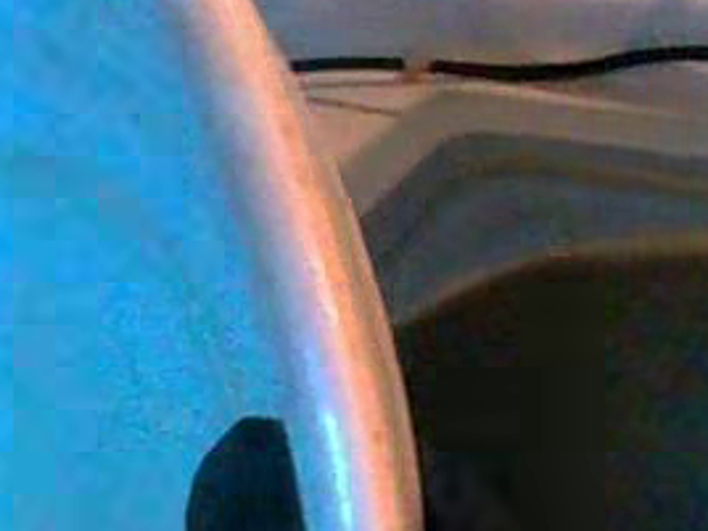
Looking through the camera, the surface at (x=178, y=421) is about 11.3 cm away.
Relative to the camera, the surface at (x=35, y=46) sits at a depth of 10.4 cm.
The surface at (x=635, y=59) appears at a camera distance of 42.6 cm.
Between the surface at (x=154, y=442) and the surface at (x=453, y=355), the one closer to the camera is the surface at (x=154, y=442).
